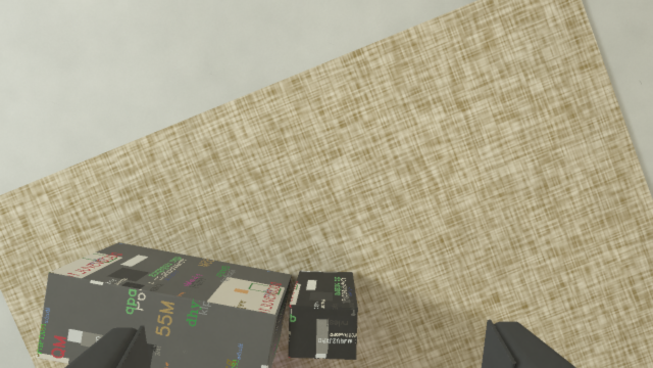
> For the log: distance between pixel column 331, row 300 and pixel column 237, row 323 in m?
Approx. 0.050 metres.
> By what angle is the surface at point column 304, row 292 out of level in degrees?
Approx. 90 degrees.
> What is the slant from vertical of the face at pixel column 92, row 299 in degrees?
Approx. 90 degrees.
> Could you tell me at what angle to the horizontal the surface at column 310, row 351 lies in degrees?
Approx. 0 degrees.
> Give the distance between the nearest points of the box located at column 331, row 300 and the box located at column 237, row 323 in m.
Approx. 0.005 metres.
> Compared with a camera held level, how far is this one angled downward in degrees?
Approx. 86 degrees.
